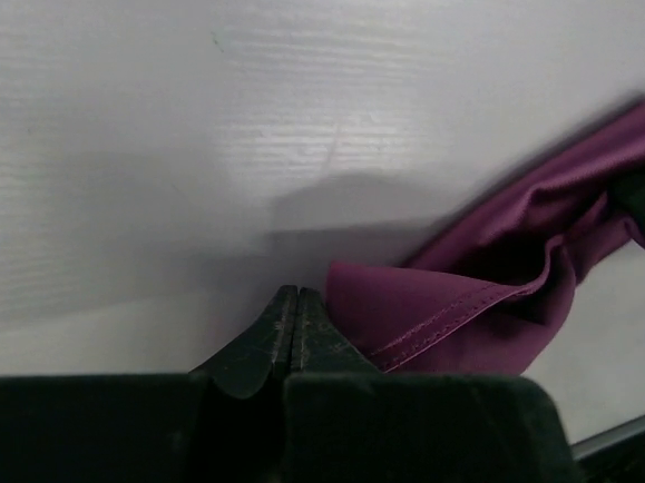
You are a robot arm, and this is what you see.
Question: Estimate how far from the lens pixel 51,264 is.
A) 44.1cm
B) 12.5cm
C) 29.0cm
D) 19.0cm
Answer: B

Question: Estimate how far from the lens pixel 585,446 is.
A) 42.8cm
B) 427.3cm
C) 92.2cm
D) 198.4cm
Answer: A

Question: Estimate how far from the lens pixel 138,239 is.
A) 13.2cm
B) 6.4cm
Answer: A

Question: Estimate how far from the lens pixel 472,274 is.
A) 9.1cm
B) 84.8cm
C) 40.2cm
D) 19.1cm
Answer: D

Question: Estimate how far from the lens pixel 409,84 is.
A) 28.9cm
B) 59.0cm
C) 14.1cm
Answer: C

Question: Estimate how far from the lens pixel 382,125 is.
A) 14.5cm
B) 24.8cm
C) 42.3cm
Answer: A

